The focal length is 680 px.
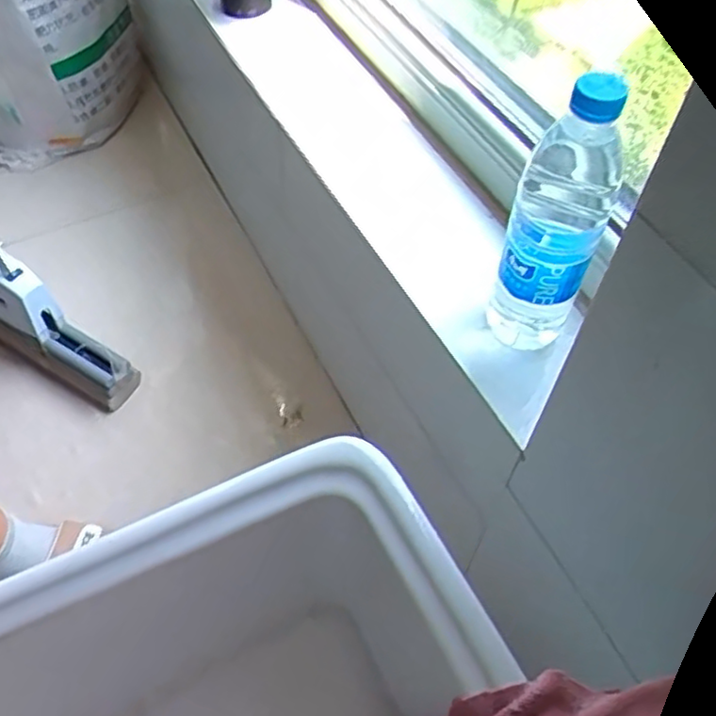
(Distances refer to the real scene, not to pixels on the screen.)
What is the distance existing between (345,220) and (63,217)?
2.510ft

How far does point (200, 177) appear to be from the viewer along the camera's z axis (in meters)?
1.206

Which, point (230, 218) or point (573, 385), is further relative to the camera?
point (230, 218)

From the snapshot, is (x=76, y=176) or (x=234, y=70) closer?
(x=234, y=70)

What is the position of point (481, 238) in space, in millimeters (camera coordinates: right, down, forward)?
(122, -118, 672)

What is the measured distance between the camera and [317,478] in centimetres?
37.1

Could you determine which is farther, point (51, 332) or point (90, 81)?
point (90, 81)

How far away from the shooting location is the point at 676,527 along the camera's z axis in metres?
0.472

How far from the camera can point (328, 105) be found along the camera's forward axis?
89.9 cm

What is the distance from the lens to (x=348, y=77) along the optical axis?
0.829 metres

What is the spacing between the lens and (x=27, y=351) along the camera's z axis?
936mm

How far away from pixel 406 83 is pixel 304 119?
0.857 feet

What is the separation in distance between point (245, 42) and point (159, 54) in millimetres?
298

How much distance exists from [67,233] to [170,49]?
405 mm

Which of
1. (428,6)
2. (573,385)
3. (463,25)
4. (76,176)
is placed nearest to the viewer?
(573,385)

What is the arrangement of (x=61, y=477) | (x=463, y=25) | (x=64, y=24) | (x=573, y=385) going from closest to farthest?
1. (x=573, y=385)
2. (x=463, y=25)
3. (x=61, y=477)
4. (x=64, y=24)

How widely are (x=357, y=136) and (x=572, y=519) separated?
56.3cm

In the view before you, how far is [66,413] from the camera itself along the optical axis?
0.927 meters

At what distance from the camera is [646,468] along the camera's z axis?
45.7 centimetres

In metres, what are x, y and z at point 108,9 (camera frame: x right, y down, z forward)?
(-0.416, -0.582, 1.136)

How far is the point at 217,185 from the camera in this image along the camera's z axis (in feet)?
3.825

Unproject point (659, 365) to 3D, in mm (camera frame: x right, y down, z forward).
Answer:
(176, 4, 397)

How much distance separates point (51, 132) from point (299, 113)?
1.607 feet
